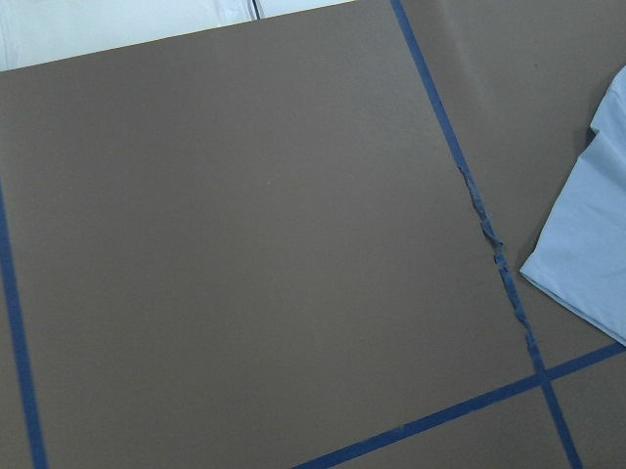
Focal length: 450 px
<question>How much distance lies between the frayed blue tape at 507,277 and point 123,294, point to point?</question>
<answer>33.4 cm.</answer>
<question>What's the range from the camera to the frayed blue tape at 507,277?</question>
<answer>41.4 cm.</answer>
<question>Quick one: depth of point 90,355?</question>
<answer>36.0 cm.</answer>
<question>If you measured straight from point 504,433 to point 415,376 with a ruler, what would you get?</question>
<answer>8.8 cm.</answer>
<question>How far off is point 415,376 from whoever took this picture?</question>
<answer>38.4 cm.</answer>
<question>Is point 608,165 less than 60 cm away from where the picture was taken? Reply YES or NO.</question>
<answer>YES.</answer>
